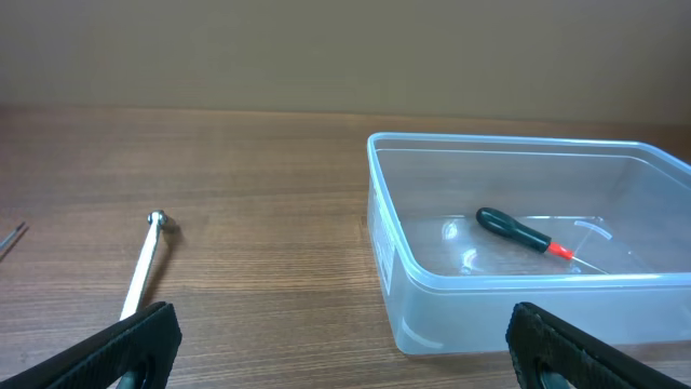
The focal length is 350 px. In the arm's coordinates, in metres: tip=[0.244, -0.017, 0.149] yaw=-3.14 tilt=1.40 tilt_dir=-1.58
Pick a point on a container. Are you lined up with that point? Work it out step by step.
Container: at (598, 192)
Where the gripper would land if lowered vertically: below the image
Gap right in the image ≈ 0.296 m
Gap up in the image ≈ 0.265 m
Image right, in the arm's axes = (cos(yaw), sin(yaw)) = (cos(-3.14), sin(-3.14)) = (-1.000, -0.002)
Image up, in the arm's axes = (-sin(yaw), cos(yaw)) = (0.002, -1.000)
Move = gap right · image right + gap up · image up = 0.296 · (-1.000, -0.002) + 0.265 · (0.002, -1.000) = (-0.295, -0.266) m
Target = tip + move = (0.244, -0.017) + (-0.295, -0.266) = (-0.051, -0.283) m
Length of the move = √((-0.295)² + (-0.266)²) = 0.397 m
Lined up (within 0.02 m)? 0.397 ≥ 0.02, so no
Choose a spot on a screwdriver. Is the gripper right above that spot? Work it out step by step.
Screwdriver: at (495, 220)
Where the gripper would land if lowered vertically: below the image
Gap right in the image ≈ 0.170 m
Gap up in the image ≈ 0.229 m
Image right, in the arm's axes = (cos(yaw), sin(yaw)) = (cos(-3.14), sin(-3.14)) = (-1.000, -0.002)
Image up, in the arm's axes = (-sin(yaw), cos(yaw)) = (0.002, -1.000)
Move = gap right · image right + gap up · image up = 0.170 · (-1.000, -0.002) + 0.229 · (0.002, -1.000) = (-0.170, -0.229) m
Target = tip + move = (0.244, -0.017) + (-0.170, -0.229) = (0.074, -0.246) m
Length of the move = √((-0.170)² + (-0.229)²) = 0.285 m
Lined up (within 0.02 m)? 0.285 ≥ 0.02, so no
